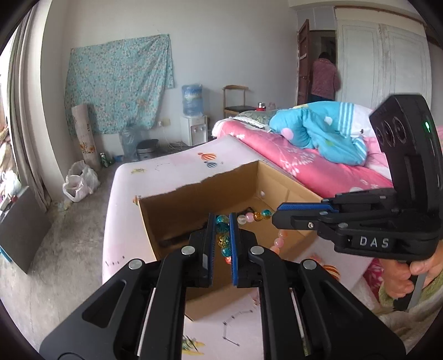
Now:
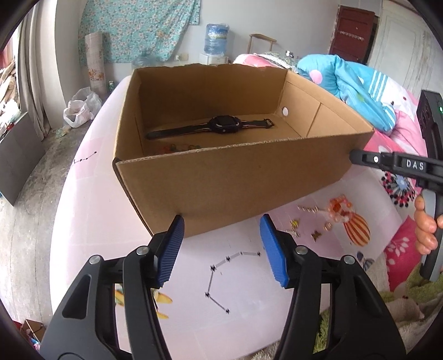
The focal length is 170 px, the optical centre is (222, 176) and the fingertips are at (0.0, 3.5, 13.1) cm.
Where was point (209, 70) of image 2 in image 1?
[196, 187]
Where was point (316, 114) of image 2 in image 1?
[287, 197]
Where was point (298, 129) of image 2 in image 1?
[274, 206]
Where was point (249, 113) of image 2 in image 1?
[233, 204]
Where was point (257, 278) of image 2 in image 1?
[253, 324]
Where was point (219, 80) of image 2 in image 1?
[205, 191]
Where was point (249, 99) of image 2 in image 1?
[231, 192]
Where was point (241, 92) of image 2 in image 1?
[224, 190]
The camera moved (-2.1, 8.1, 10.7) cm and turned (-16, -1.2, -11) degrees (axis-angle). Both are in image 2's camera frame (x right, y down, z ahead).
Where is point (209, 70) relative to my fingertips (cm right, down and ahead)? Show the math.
Match in image 1: (196, 187)
Lens distortion: too large to triangulate
Depth by eye ~ 23.3 cm
Right of the camera ~ -2.2 cm
Down from the camera ~ -16.9 cm
From the fingertips = (right, down, depth) - fingertips = (-2.2, -16.9, 23.3) - (0.0, 3.5, 13.1) = (-2.2, -20.4, 10.2) cm
Is that point where the fingertips would close? no
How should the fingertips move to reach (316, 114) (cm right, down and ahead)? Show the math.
Match in image 1: (287, 197)
Lens distortion: too large to triangulate
Depth by eye ~ 25.7 cm
Right of the camera ~ 16.8 cm
Down from the camera ~ -11.1 cm
From the fingertips = (right, down, depth) - fingertips = (16.8, -11.1, 25.7) - (0.0, 3.5, 13.1) = (16.8, -14.6, 12.6) cm
Is that point where the fingertips would close? no
